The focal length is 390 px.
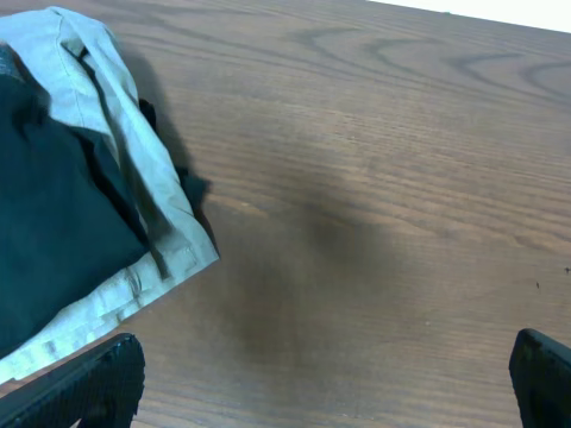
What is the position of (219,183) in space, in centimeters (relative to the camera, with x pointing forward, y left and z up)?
(37.7, 6.2, 2.9)

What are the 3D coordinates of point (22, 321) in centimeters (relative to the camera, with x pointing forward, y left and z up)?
(22.6, 14.5, -6.0)

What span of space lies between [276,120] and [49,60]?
7.95 inches

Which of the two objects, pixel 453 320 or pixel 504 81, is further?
pixel 504 81

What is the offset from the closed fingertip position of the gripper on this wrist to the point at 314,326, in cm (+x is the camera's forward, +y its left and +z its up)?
(22.1, -1.7, -5.8)

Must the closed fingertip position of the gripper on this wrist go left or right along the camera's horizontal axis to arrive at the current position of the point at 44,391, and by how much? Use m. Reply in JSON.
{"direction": "left", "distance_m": 0.048}

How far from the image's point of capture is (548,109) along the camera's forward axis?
43.6 cm

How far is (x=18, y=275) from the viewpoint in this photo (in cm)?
22.3

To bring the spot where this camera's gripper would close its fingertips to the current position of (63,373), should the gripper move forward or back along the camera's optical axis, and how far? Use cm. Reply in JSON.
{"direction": "back", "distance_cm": 2.0}

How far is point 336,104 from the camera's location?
0.429 m

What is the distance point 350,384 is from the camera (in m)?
0.295

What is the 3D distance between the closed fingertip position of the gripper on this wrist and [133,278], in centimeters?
22.3

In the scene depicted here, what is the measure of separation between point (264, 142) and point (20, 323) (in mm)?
254

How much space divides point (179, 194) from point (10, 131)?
11.3cm

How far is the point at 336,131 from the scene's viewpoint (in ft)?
1.349

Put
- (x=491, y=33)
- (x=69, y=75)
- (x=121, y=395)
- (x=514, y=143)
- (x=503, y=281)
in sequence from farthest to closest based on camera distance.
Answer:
(x=491, y=33), (x=514, y=143), (x=503, y=281), (x=69, y=75), (x=121, y=395)

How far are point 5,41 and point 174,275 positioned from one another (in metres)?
0.218

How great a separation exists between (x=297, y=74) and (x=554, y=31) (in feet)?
1.244

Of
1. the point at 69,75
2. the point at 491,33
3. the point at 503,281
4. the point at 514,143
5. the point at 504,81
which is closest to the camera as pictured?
the point at 69,75

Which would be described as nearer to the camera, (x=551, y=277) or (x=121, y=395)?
(x=121, y=395)

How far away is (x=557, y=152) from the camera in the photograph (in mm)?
407

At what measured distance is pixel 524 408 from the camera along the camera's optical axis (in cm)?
8.5

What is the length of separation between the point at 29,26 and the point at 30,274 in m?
0.211

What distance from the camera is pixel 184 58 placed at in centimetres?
45.4

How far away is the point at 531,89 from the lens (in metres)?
0.451

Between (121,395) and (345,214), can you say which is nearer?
(121,395)

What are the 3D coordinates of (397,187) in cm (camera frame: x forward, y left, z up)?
(38.0, -11.3, 2.7)
